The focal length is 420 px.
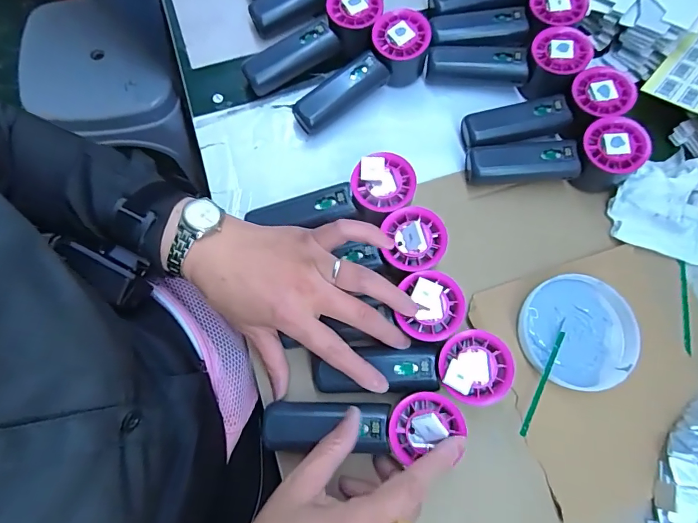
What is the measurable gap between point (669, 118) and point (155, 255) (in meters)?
0.531

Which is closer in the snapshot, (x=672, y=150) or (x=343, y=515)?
(x=343, y=515)

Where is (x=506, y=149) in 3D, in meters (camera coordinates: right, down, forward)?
(0.153, -0.109, 0.405)

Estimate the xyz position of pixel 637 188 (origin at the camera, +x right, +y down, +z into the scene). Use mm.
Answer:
(277, -70, 400)

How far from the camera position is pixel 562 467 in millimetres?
353

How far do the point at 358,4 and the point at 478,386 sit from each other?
0.377 metres

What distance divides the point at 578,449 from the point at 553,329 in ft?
0.338

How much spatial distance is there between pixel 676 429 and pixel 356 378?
0.283 metres

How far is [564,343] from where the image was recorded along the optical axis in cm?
37.7

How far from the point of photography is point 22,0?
1331 millimetres

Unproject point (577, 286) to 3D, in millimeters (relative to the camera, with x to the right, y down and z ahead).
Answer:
(212, 23, 387)

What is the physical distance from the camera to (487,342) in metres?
0.332

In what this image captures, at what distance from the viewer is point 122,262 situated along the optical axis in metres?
0.329

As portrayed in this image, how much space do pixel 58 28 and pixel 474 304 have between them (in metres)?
0.919

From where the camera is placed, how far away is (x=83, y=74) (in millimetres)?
797

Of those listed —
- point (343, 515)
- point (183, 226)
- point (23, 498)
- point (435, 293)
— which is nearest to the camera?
point (23, 498)

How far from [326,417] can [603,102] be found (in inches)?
15.14

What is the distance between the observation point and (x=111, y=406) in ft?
0.710

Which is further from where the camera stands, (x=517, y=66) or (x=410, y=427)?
(x=517, y=66)

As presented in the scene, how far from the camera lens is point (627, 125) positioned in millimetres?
386

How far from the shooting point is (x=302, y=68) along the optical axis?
17.46 inches

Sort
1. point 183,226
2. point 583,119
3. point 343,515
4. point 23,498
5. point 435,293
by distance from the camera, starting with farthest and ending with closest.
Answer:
point 583,119, point 435,293, point 183,226, point 343,515, point 23,498

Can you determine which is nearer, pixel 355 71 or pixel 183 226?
pixel 183 226
